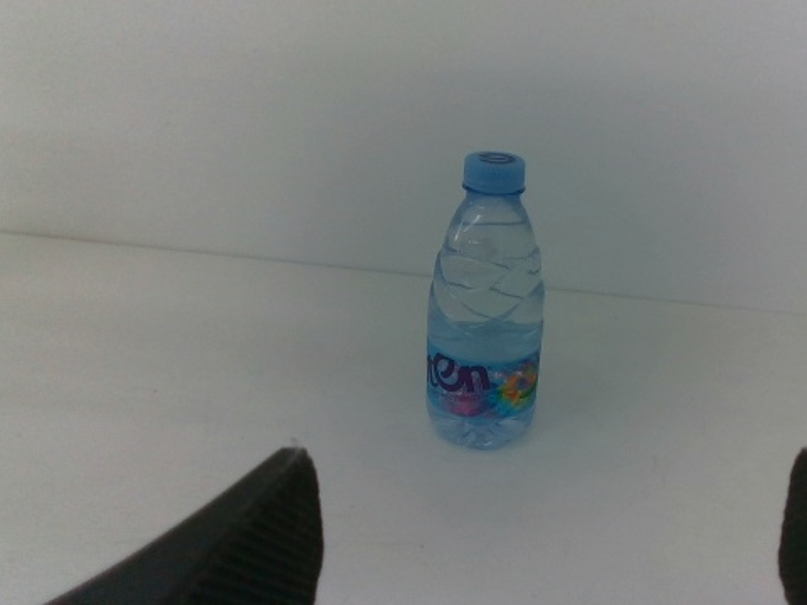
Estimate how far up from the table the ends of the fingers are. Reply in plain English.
I'd estimate 0.19 m.
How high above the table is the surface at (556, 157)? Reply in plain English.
Its height is 0.12 m.
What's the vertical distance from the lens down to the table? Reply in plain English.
The camera is at 0.27 m.
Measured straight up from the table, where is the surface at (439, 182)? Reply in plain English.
It's 0.08 m up.
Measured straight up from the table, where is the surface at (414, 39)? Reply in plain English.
Its height is 0.20 m.
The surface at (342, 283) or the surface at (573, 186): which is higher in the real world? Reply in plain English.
It's the surface at (573, 186).
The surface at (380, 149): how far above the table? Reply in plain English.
It's 0.11 m up.
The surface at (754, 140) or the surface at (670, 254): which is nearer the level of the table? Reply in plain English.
It's the surface at (670, 254).
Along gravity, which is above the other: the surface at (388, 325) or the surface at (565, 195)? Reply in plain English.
It's the surface at (565, 195).
